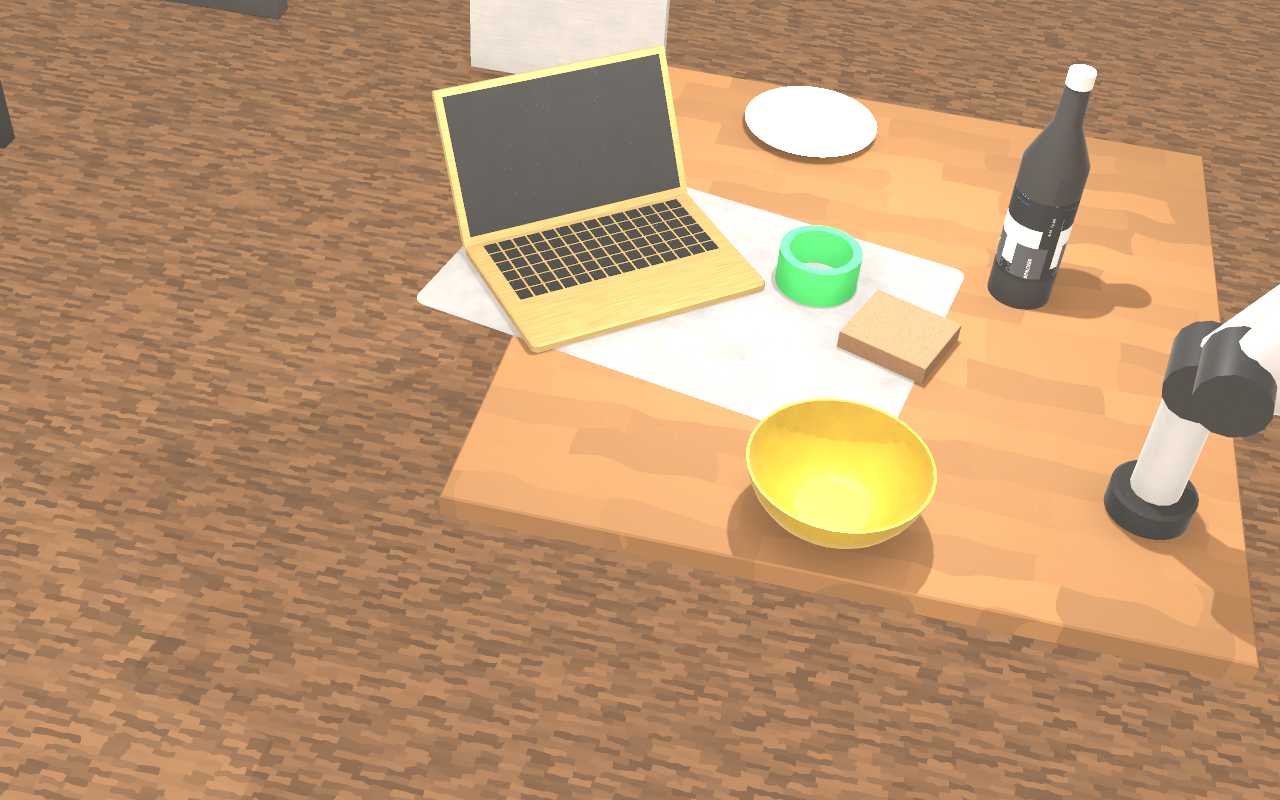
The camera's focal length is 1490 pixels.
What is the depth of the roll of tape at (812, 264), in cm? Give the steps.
Actual size ≈ 9.4 cm
Opposite edges: (778, 259), (858, 272)
Size in the image = √((858 - 778)² + (272 - 259)²) = 81 px
Depth = focal length · actual size / size in the image = 1490 · 9.4 / 81 = 172.9 cm
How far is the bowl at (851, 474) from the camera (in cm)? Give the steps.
Actual size ≈ 18.6 cm
Opposite edges: (749, 474), (936, 474)
Size in the image = 936 - 749 = 187 px
Depth = focal length · actual size / size in the image = 1490 · 18.6 / 187 = 148.2 cm
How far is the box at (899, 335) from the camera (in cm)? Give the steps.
Actual size ≈ 11.2 cm
Opposite edges: (854, 315), (944, 355)
Size in the image = √((944 - 854)² + (355 - 315)²) = 98 px
Depth = focal length · actual size / size in the image = 1490 · 11.2 / 98 = 170.3 cm
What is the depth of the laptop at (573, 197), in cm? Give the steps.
Actual size ≈ 30.3 cm
Opposite edges: (459, 229), (683, 167)
Size in the image = √((683 - 459)² + (229 - 167)²) = 232 px
Depth = focal length · actual size / size in the image = 1490 · 30.3 / 232 = 194.6 cm
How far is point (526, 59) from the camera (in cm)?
333.6
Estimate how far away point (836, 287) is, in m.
1.753
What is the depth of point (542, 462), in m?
1.548
